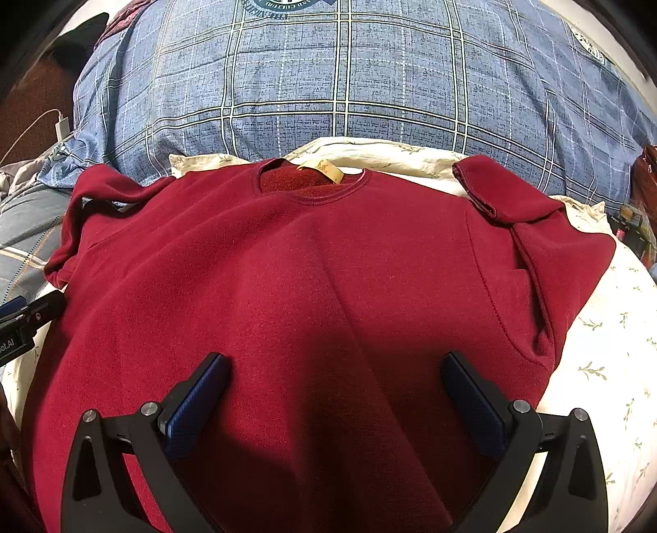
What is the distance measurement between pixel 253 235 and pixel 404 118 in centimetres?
25.1

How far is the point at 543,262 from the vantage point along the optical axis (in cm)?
13.0

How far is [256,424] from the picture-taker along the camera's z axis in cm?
8.5

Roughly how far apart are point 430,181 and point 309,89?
0.193 metres

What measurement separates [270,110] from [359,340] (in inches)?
12.13

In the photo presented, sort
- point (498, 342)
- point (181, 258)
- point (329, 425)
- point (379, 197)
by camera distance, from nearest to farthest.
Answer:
point (329, 425) < point (498, 342) < point (181, 258) < point (379, 197)

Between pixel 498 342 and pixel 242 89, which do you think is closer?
pixel 498 342

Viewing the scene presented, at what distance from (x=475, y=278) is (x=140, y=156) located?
48.0 cm

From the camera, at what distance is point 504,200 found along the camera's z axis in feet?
0.615

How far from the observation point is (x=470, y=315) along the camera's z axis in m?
0.116

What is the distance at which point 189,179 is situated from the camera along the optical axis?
0.239 meters

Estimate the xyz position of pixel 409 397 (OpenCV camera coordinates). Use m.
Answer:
(0.032, 0.050, 0.093)

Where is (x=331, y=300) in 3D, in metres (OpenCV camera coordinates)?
(0.000, 0.011, 0.122)

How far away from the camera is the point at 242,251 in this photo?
0.150 meters

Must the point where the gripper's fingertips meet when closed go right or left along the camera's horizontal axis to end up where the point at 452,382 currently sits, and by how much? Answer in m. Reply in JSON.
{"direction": "right", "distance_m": 0.049}

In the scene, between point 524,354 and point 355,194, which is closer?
point 524,354

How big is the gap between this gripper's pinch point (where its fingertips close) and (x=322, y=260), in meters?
0.050

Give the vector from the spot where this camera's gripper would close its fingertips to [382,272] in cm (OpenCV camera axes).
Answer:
(2.7, -4.0, 1.1)

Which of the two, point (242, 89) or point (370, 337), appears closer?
point (370, 337)

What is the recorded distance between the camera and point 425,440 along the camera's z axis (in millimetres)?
80

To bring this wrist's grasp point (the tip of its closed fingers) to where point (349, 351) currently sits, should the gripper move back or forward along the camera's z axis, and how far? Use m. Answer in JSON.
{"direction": "back", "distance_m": 0.024}

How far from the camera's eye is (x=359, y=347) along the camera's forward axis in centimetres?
10.7

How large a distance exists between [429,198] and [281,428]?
20.3 centimetres

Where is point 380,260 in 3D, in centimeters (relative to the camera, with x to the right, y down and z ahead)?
(2.8, -1.0, 14.7)

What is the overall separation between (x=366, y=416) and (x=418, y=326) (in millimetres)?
51

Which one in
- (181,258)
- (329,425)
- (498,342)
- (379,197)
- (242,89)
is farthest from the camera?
(242,89)

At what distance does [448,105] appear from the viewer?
24.6 centimetres
